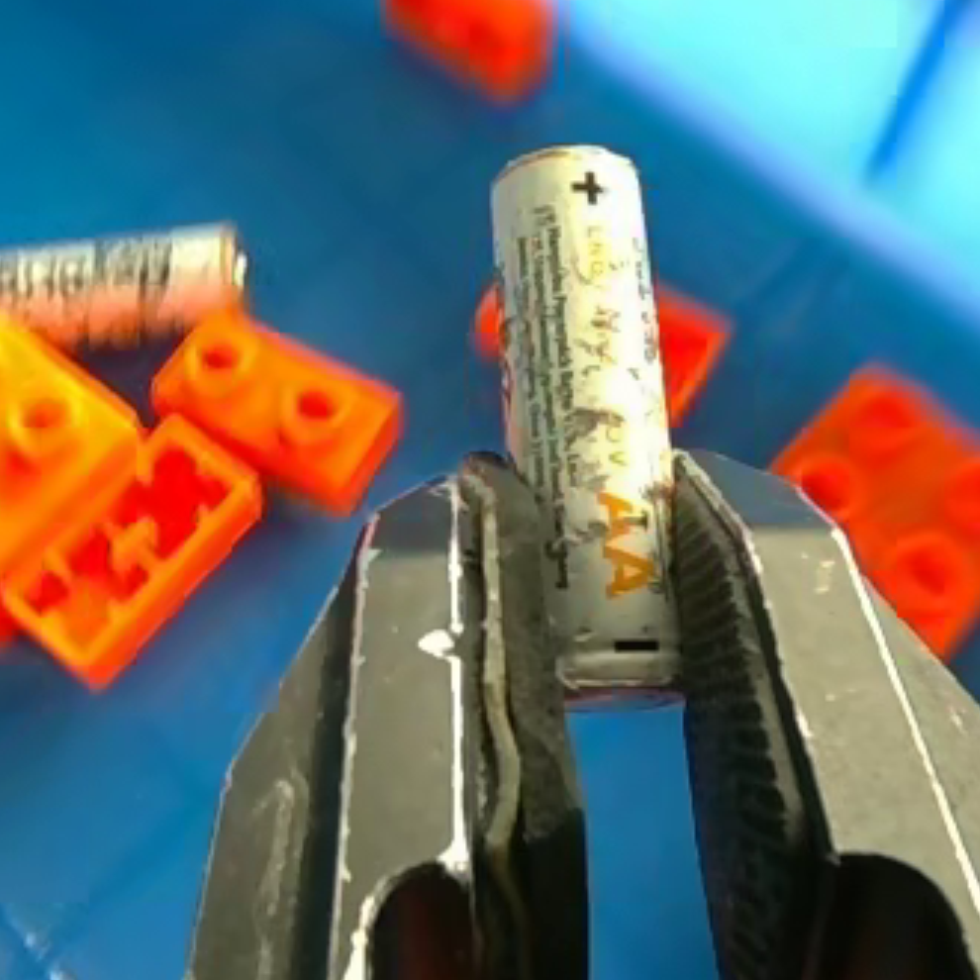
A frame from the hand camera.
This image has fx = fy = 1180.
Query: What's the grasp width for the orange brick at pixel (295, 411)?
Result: Roughly 1.7 cm
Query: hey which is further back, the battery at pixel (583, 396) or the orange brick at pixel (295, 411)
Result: The orange brick
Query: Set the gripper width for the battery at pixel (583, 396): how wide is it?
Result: Roughly 1.4 cm
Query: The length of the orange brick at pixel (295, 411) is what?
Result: Roughly 3.1 cm
